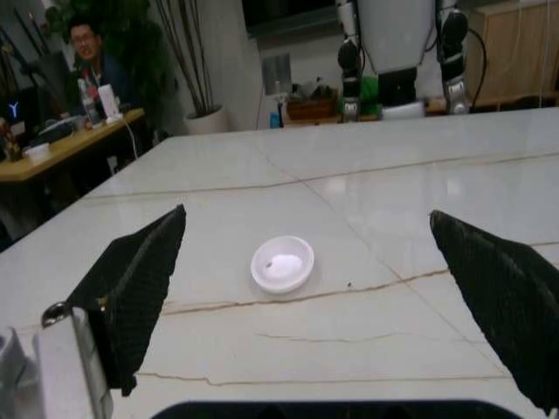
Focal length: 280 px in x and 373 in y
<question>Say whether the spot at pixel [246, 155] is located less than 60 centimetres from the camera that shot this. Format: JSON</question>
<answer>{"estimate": false}</answer>
